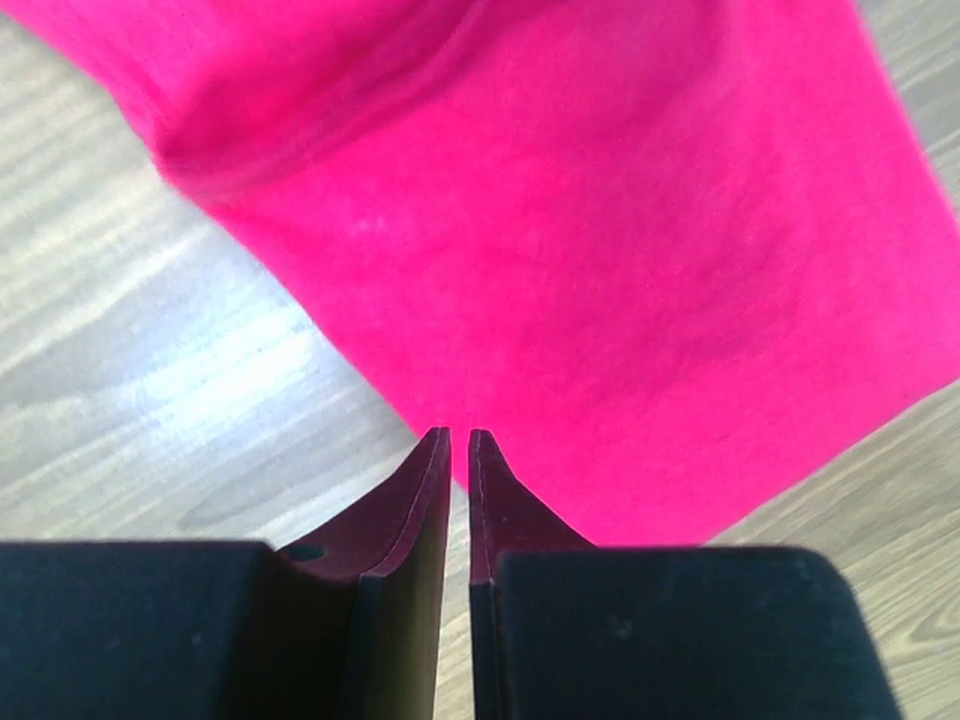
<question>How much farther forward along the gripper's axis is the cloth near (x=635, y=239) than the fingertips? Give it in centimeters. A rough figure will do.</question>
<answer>8</answer>
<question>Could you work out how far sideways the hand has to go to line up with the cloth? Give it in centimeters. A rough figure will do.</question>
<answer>right by 6</answer>
